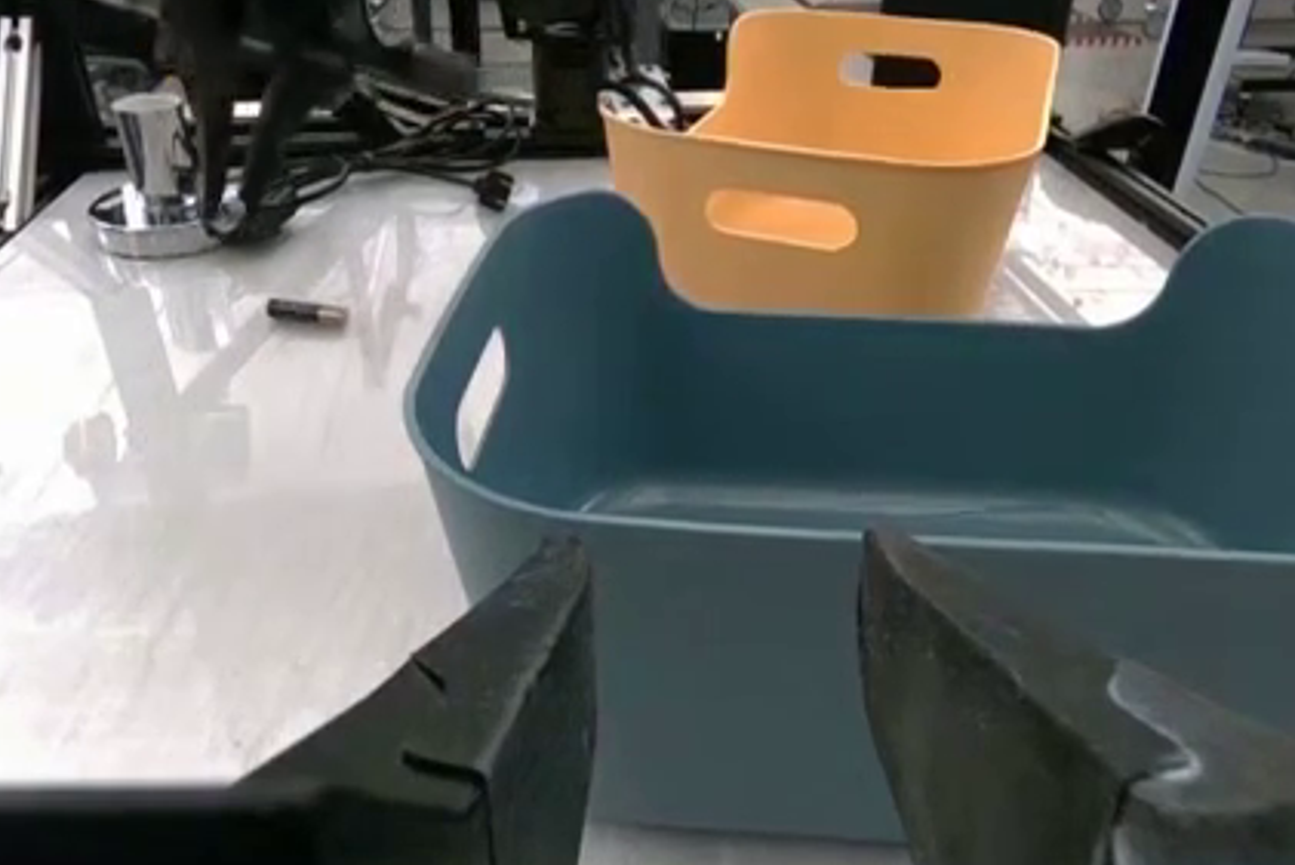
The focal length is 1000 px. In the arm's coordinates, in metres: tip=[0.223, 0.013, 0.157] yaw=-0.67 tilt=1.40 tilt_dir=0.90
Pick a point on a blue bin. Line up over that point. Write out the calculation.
Blue bin: at (1148, 466)
Spot straight below the gripper: below the picture
Gap right in the picture ≈ 0.172 m
Gap up in the picture ≈ 0.216 m
Picture right, in the arm's axes = (cos(yaw), sin(yaw)) = (cos(-0.67), sin(-0.67)) = (0.784, -0.621)
Picture up, in the arm's axes = (-sin(yaw), cos(yaw)) = (0.621, 0.784)
Move = gap right × picture right + gap up × picture up = 0.172 × (0.784, -0.621) + 0.216 × (0.621, 0.784) = (0.269, 0.063) m
New position = tip + move = (0.223, 0.013) + (0.269, 0.063) = (0.492, 0.076) m
Length of the move = √(0.269² + 0.063²) = 0.276 m
Lined up to begin with (within 0.02 m)? 0.276 ≥ 0.02, so no
